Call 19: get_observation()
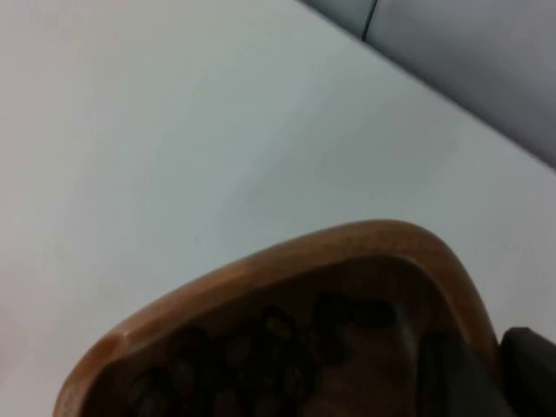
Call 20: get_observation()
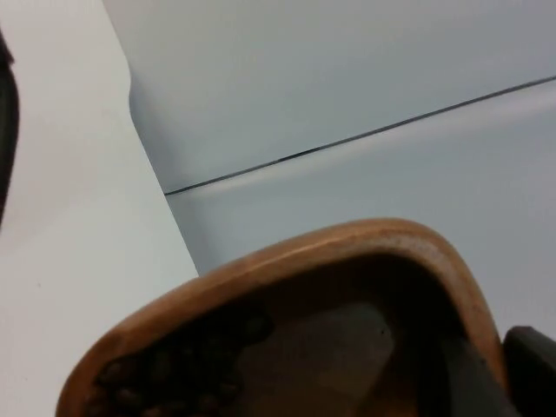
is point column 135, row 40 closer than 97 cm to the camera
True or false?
True
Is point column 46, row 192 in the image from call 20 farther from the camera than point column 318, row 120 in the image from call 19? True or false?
True
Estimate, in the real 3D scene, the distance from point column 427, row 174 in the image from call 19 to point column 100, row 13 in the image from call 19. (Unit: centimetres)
23.9
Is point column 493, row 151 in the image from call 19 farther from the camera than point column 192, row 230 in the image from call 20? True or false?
False
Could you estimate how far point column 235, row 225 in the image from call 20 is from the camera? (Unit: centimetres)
56.9
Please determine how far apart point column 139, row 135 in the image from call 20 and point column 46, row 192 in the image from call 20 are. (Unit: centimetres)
16.5
